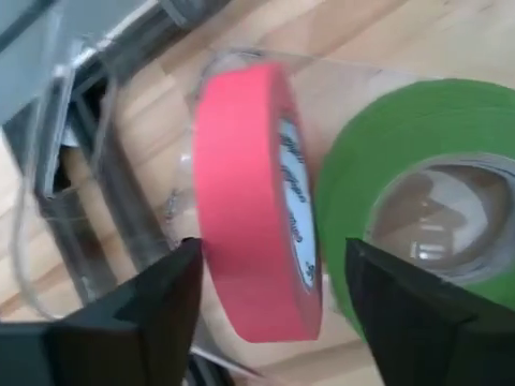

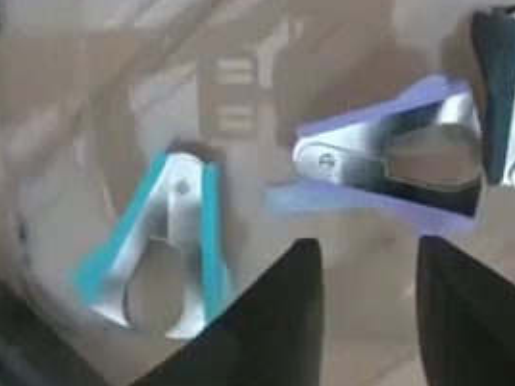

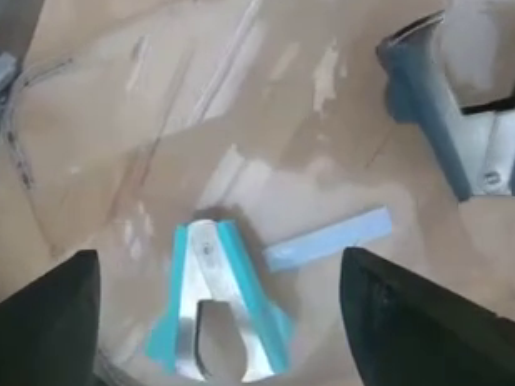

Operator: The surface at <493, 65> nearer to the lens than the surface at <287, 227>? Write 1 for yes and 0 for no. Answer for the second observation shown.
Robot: 1
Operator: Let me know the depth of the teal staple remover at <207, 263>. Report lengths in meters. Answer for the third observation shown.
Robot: Maybe 0.187 meters.
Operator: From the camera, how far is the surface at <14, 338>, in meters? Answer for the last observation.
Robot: It's about 0.063 meters away.
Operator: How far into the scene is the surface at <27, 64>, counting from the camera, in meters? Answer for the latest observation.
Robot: Its depth is about 0.196 meters.
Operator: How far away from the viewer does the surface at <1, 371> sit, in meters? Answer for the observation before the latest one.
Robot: The surface at <1, 371> sits about 0.210 meters away.
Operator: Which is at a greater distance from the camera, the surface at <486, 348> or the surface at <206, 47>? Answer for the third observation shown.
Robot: Looks like the surface at <206, 47>.
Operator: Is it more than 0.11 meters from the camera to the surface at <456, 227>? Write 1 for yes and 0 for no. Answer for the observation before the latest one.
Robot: 1
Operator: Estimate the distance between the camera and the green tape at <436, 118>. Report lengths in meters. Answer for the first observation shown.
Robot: Around 0.155 meters.
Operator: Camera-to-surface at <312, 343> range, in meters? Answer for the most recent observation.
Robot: 0.203 meters from the camera.
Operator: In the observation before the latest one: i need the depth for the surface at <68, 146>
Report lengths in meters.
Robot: About 0.209 meters.
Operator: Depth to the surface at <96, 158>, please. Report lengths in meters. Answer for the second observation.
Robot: It's roughly 0.209 meters from the lens.
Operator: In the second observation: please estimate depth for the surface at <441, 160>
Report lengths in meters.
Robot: 0.184 meters.
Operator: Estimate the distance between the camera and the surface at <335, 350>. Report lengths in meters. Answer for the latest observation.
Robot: Depth: 0.202 meters.
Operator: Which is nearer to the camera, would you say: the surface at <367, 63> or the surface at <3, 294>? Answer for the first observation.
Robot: Going with the surface at <367, 63>.
